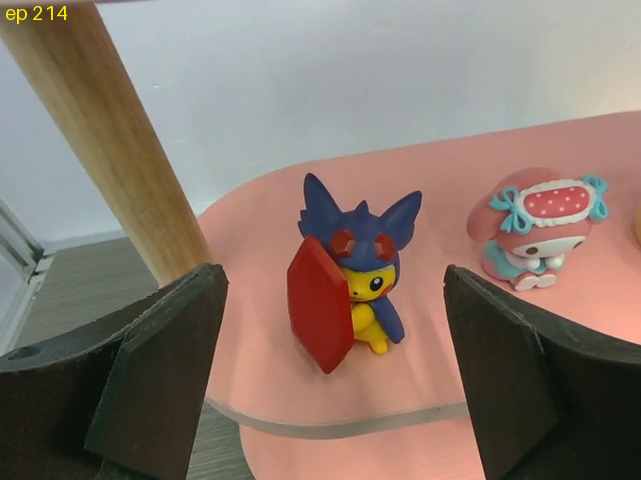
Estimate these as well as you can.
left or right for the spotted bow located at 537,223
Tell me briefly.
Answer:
Pretty sure it's right.
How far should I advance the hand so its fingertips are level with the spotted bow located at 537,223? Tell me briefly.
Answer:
Something like 0.9 in.
